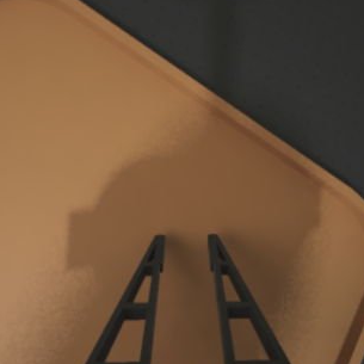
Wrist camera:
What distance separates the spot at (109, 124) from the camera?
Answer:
16.8 centimeters
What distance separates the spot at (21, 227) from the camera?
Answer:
15.0 centimeters
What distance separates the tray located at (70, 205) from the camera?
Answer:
15.6 centimeters
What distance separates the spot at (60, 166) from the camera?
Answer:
15.9 centimeters
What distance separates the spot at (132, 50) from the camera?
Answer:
17.1 centimeters
